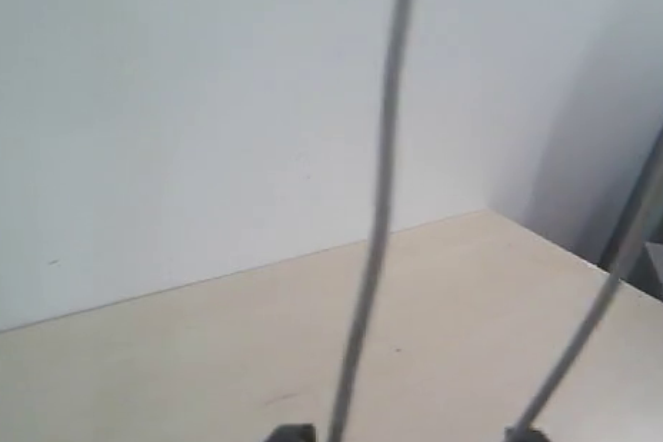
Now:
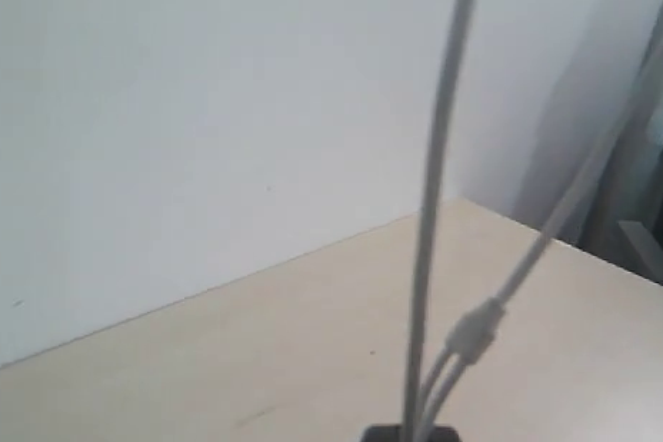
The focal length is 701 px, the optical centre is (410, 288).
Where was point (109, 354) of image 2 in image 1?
[139, 323]
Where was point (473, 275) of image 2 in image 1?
[500, 285]
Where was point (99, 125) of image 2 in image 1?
[157, 93]
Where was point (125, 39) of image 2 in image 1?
[193, 10]
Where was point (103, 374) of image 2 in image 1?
[133, 342]
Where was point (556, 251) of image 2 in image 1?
[582, 270]
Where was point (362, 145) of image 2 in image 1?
[403, 144]
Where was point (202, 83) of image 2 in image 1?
[260, 63]
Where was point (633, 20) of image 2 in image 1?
out of view
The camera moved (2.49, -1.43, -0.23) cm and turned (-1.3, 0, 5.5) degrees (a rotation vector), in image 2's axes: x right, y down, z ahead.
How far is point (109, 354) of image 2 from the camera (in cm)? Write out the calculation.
Same point in image 1: (139, 323)
Lens distortion: small
Without the rotation = (139, 323) rotated by (1.3, 0, -5.5) degrees = (143, 333)
Disparity in x = 143 − 109 = 34 px
Pixels from centre = 143 − 410 = -267 px
Depth = (focal length × move right − pixels from centre × move ahead) ÷ disparity = (701 × 2.49 − (-267) × (-0.23)) ÷ 34 = (1745.49 − 61.41) ÷ 34 = 1684.08 ÷ 34 = 49.5 cm
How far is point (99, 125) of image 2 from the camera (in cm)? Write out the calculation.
Same point in image 1: (157, 93)
Lens distortion: small
Without the rotation = (157, 93) rotated by (1.3, 0, -5.5) degrees = (137, 101)
Disparity in x = 137 − 99 = 38 px
Pixels from centre = 137 − 410 = -273 px
Depth = (focal length × move right − pixels from centre × move ahead) ÷ disparity = (701 × 2.49 − (-273) × (-0.23)) ÷ 38 = (1745.49 − 62.79) ÷ 38 = 1682.7 ÷ 38 = 44.3 cm
